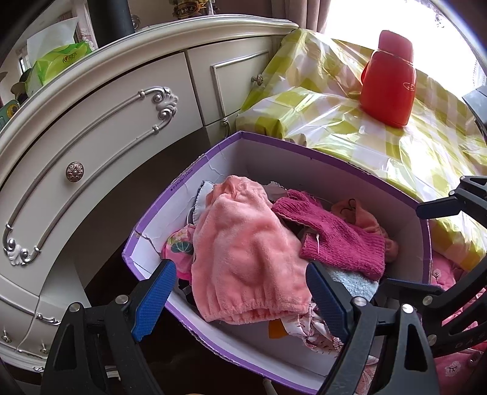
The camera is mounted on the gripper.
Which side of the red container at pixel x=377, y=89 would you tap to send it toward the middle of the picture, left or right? right
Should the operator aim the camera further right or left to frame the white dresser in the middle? left
